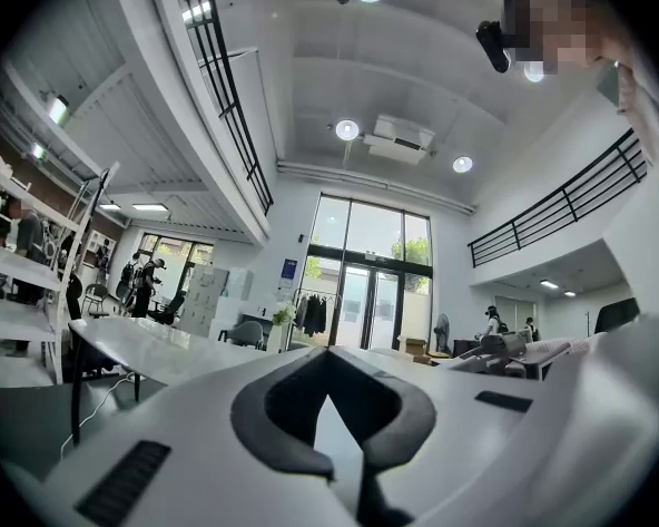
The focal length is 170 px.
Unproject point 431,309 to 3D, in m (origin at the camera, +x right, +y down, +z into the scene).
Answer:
(2.812, 1.251, 4.181)

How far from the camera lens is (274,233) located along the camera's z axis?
4.141m

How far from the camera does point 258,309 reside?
353.2cm

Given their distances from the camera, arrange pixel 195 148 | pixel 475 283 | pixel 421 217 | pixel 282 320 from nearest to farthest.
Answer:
pixel 282 320 < pixel 195 148 < pixel 475 283 < pixel 421 217

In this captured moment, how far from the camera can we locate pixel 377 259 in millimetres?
4413

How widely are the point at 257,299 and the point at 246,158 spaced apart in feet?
9.672

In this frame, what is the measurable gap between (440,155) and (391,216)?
2443 millimetres

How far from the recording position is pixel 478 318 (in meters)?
3.973

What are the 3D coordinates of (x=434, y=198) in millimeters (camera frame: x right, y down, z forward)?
(3245, -2000, 4574)

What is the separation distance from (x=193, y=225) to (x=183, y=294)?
195.9 centimetres

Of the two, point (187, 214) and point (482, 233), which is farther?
point (482, 233)

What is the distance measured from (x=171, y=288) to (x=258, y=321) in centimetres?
292.0

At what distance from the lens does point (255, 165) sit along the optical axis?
9.941 feet

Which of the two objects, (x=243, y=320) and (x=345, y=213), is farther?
(x=345, y=213)

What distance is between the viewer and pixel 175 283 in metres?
3.704

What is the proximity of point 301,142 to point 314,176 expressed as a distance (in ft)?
4.381

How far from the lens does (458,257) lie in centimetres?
444.4

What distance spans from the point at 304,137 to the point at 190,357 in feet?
18.514

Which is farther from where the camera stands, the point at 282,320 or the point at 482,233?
the point at 482,233

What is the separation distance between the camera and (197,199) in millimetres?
2716

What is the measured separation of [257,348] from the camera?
5.598 ft

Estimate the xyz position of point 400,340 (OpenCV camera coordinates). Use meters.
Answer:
(1.685, 1.822, 3.643)

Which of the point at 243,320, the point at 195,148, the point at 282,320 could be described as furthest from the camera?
the point at 243,320
